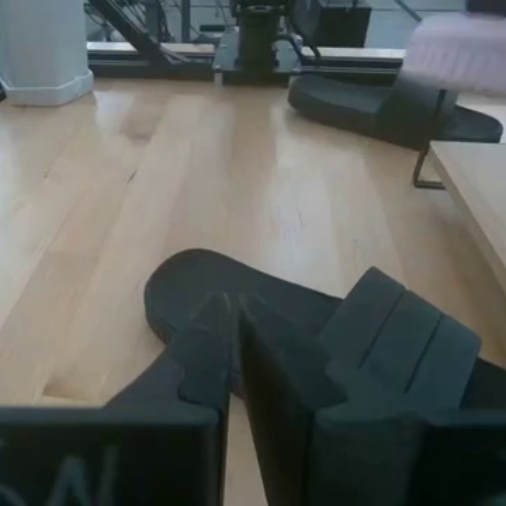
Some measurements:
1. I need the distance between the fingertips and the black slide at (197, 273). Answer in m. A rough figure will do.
Approx. 0.20 meters
